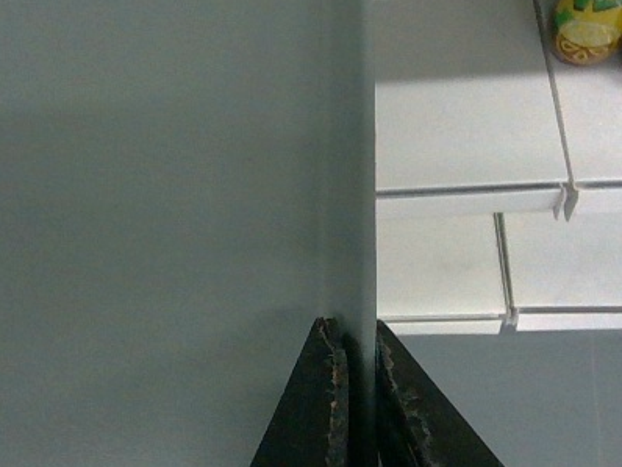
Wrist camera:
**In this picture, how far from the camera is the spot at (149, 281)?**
About 11.7 centimetres

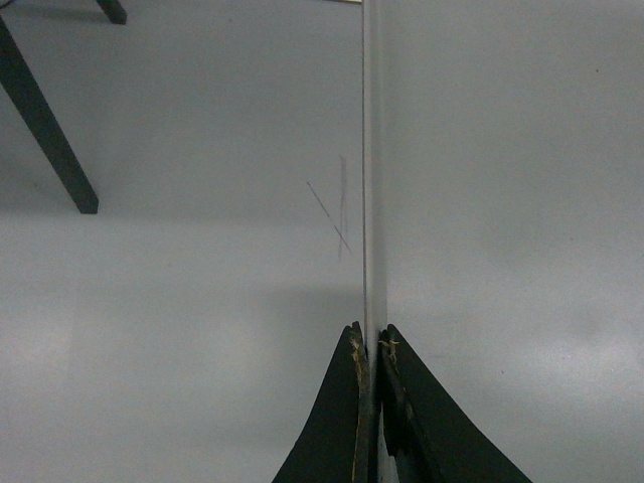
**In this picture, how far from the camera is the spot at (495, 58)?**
About 13.6 centimetres

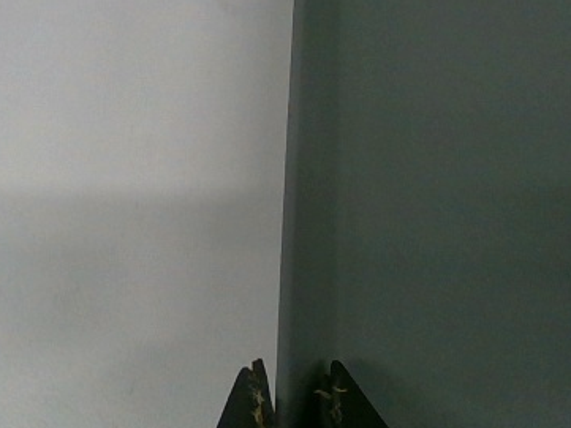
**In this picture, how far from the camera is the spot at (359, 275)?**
About 11.4 centimetres

